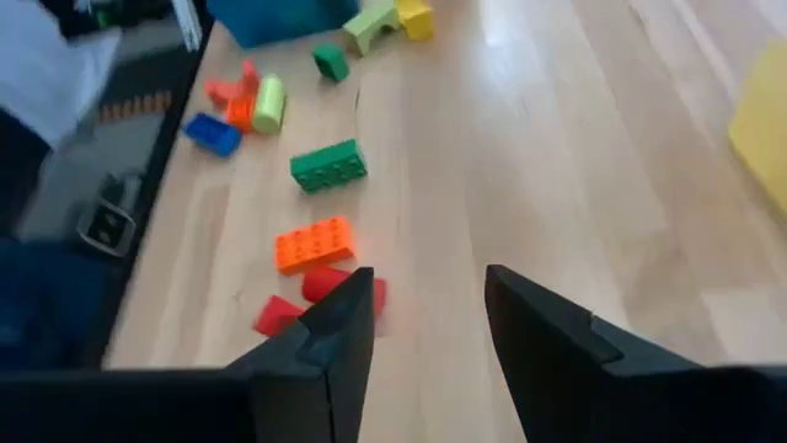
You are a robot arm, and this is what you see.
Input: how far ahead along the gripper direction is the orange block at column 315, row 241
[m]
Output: 0.205 m ahead.
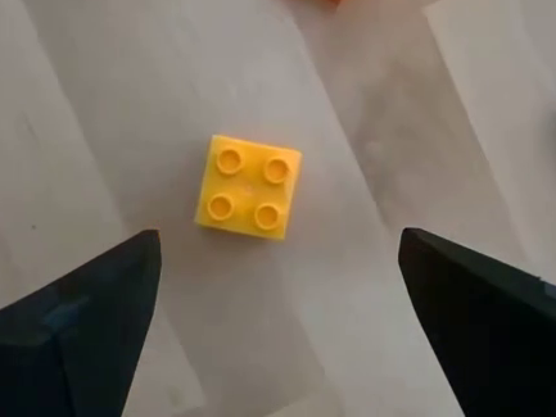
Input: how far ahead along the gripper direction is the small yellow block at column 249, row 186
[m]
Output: 0.040 m ahead.
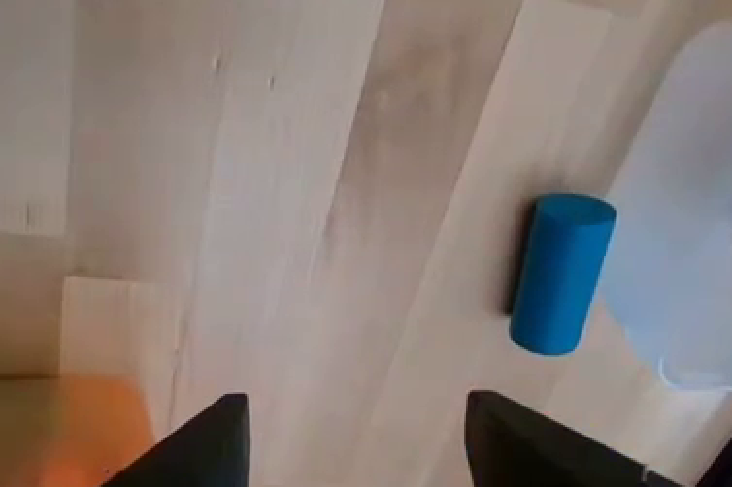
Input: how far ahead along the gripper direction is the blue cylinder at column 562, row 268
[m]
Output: 0.140 m ahead.
